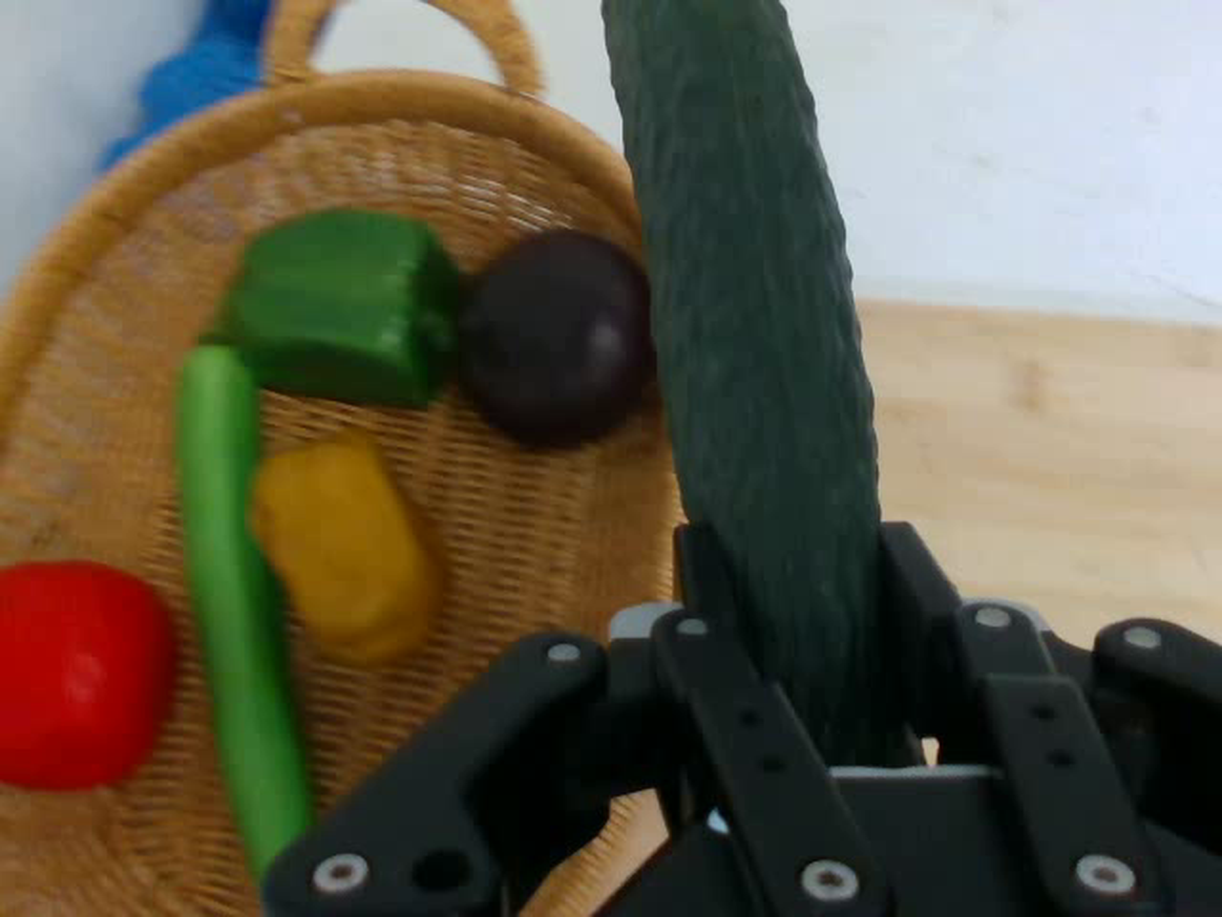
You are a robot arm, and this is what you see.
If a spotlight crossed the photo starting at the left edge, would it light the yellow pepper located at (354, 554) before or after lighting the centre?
Before
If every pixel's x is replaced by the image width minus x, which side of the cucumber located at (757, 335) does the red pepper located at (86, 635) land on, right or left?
Right
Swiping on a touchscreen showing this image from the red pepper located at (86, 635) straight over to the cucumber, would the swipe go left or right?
Right
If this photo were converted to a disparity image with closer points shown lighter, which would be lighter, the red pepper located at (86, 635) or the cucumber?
The cucumber
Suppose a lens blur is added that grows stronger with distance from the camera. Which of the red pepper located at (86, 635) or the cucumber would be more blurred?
The red pepper
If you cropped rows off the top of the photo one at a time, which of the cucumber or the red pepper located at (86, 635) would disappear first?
The cucumber
